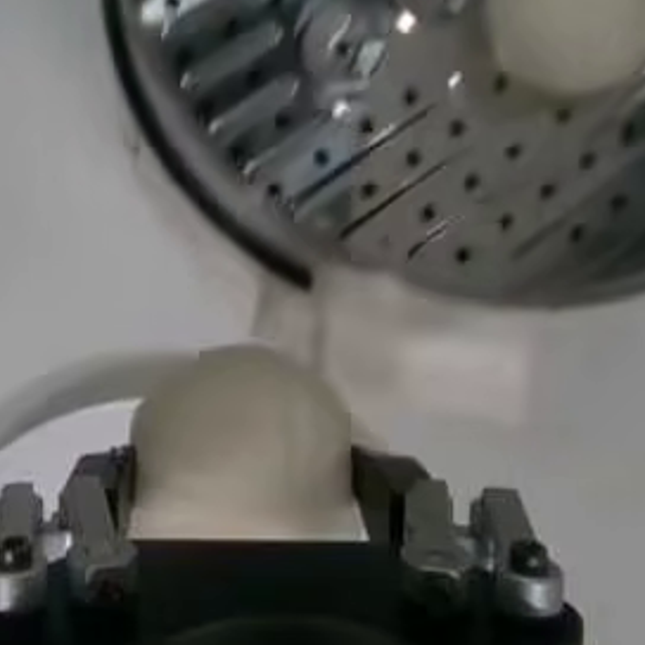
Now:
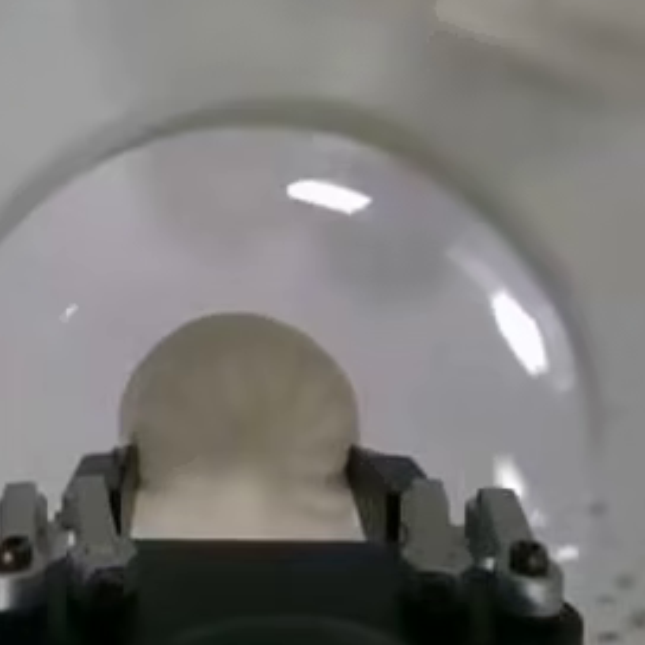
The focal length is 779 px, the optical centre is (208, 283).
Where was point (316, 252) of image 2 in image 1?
hidden
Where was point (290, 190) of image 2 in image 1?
hidden
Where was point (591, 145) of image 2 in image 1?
[418, 367]
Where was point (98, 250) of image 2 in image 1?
hidden
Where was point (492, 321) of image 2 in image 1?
hidden
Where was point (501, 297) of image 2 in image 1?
hidden
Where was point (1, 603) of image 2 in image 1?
on the gripper
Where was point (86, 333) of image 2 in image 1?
hidden
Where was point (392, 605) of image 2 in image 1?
on the gripper
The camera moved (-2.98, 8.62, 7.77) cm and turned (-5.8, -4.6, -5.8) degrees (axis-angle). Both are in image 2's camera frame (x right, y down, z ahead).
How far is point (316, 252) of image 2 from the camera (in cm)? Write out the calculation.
Same point in image 1: hidden, so can't triangulate
Estimated depth ≈ 36.9 cm
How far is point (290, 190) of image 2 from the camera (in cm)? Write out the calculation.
Same point in image 1: hidden, so can't triangulate
Estimated depth ≈ 35.9 cm
